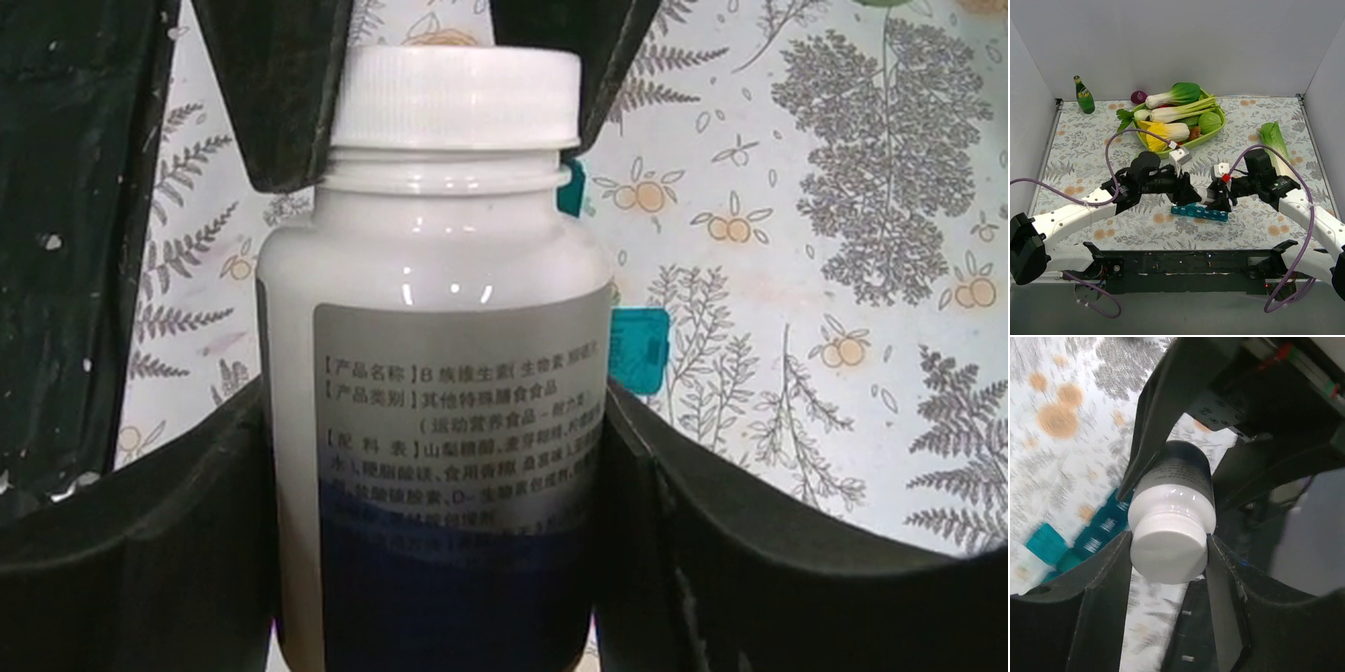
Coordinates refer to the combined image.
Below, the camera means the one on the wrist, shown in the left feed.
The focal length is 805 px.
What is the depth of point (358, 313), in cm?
9.5
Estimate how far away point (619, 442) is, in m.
0.108
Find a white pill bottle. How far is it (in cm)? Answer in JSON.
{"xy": [441, 499], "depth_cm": 9.8}
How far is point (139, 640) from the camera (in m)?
0.069
